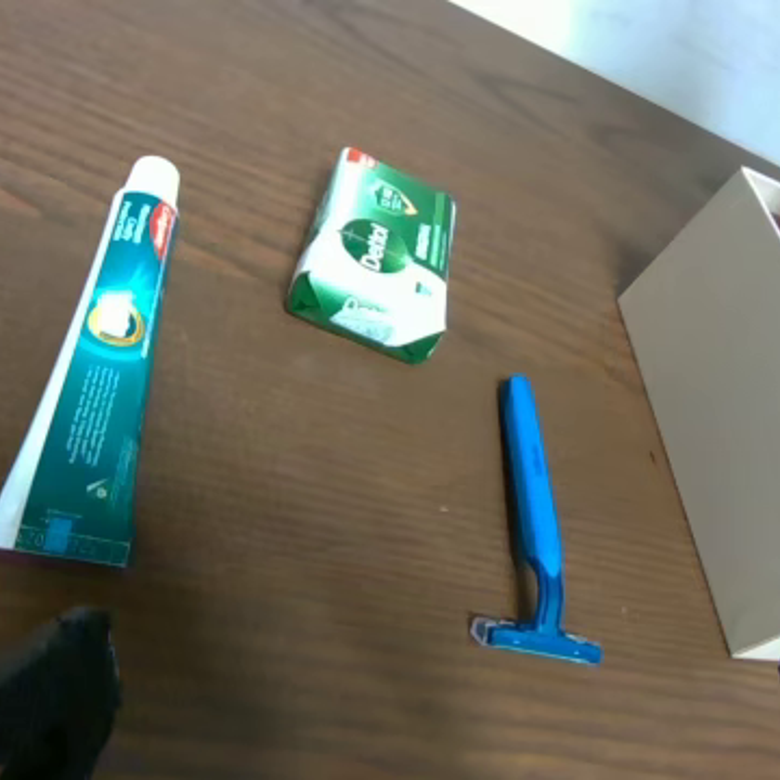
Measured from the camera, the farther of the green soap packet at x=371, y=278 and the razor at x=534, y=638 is the green soap packet.
